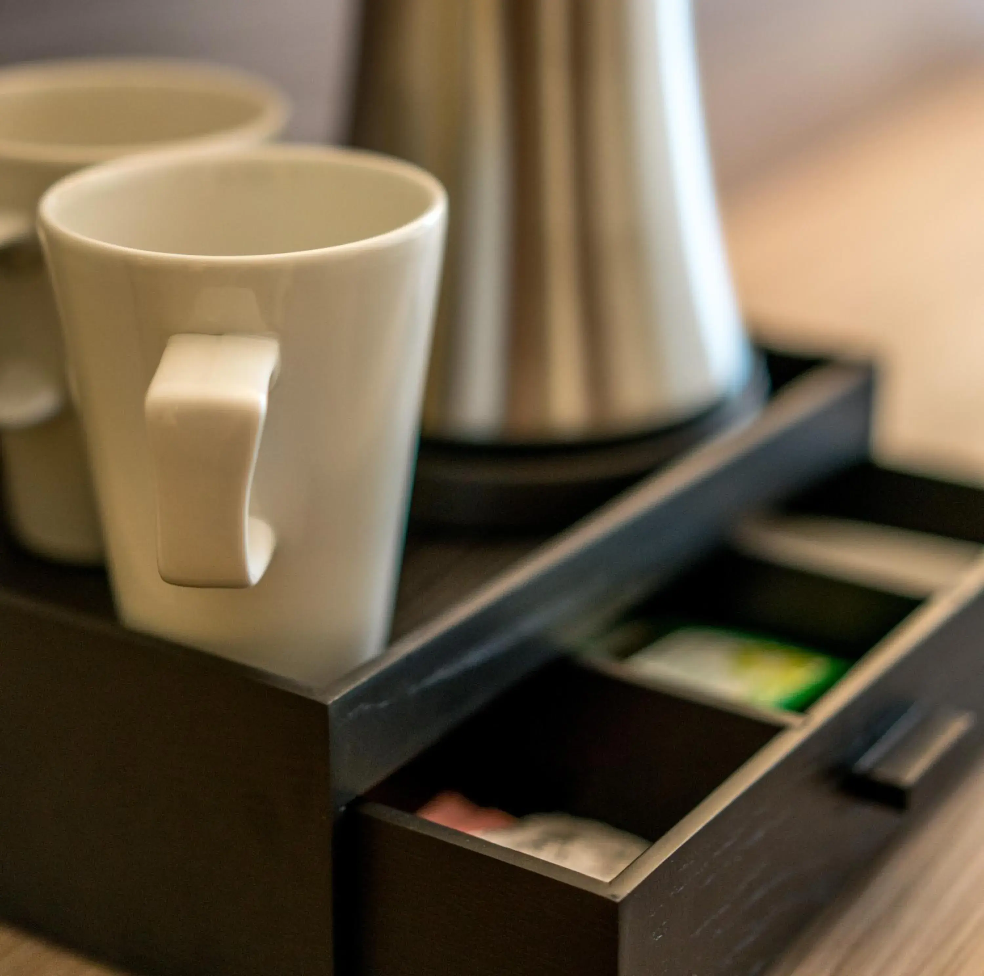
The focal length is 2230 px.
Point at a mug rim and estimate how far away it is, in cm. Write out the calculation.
Position in the image: (247, 154)
Edge pixels: (37, 208), (445, 196)
Size in the image = √((445 − 37)² + (208 − 196)²) = 408 px
Physical size ≈ 8.9 cm
Depth = focal length × physical size / size in the image = 2230 × 8.9 / 408 = 48.6 cm
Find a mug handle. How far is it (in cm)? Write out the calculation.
Position in the image: (211, 457)
Edge pixels: (207, 585), (213, 335)
Size in the image = √((213 − 207)² + (585 − 335)²) = 250 px
Physical size ≈ 4.8 cm
Depth = focal length × physical size / size in the image = 2230 × 4.8 / 250 = 42.8 cm
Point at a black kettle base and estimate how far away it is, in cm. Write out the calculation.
Position in the image: (555, 472)
Edge pixels: (410, 508), (765, 398)
Size in the image = √((765 − 410)² + (508 − 398)²) = 372 px
Physical size ≈ 9.5 cm
Depth = focal length × physical size / size in the image = 2230 × 9.5 / 372 = 56.9 cm
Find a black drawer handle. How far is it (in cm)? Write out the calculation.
Position in the image: (912, 757)
Edge pixels: (863, 796), (971, 711)
Size in the image = √((971 − 863)² + (796 − 711)²) = 137 px
Physical size ≈ 3.3 cm
Depth = focal length × physical size / size in the image = 2230 × 3.3 / 137 = 53.7 cm
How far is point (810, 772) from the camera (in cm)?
49.5
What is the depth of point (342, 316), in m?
0.45
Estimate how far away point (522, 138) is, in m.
0.56
